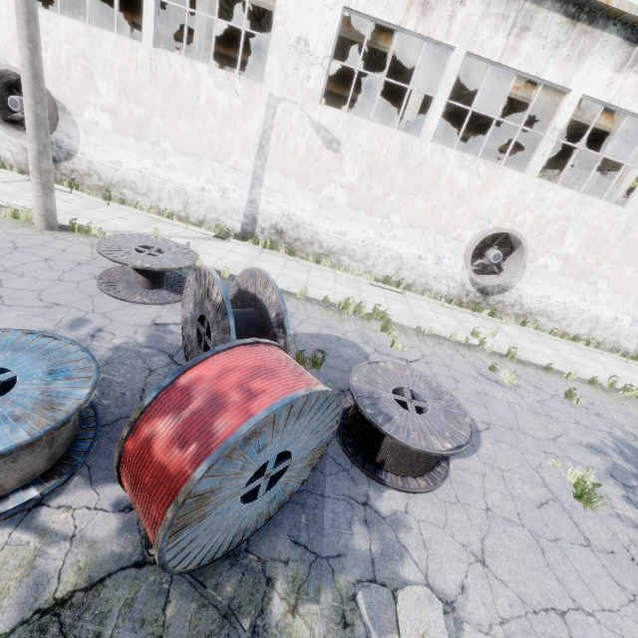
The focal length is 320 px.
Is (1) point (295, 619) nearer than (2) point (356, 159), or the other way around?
(1) point (295, 619)

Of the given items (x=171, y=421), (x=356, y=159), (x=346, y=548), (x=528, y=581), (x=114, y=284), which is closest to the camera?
(x=171, y=421)

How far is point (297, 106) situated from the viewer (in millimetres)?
11000

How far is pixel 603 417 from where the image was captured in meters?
8.62

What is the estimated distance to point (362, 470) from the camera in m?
4.76

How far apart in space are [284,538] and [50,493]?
2557mm

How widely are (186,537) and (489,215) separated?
13.5 metres

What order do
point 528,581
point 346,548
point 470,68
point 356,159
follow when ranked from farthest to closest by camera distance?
point 470,68 → point 356,159 → point 528,581 → point 346,548

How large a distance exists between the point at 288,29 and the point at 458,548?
45.4 ft

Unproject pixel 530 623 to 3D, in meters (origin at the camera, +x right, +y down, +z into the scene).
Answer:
(2.41, 3.46, 3.63)

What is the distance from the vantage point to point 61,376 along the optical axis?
12.0ft

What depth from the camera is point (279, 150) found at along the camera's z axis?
1162 centimetres

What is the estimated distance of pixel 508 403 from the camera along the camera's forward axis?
25.6ft

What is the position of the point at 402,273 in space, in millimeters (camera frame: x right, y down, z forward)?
(3490, -1902, 13375)

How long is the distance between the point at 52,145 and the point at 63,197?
2425 mm

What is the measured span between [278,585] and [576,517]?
498cm

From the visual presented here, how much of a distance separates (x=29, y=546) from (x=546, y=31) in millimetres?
16105

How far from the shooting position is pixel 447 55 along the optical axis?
12.4m

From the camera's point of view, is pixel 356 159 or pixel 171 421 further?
pixel 356 159

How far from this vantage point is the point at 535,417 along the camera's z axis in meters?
7.61

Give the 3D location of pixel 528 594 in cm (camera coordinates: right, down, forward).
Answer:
(257, 337, 390)

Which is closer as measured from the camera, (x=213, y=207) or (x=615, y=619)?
(x=615, y=619)

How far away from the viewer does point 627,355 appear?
47.3 feet
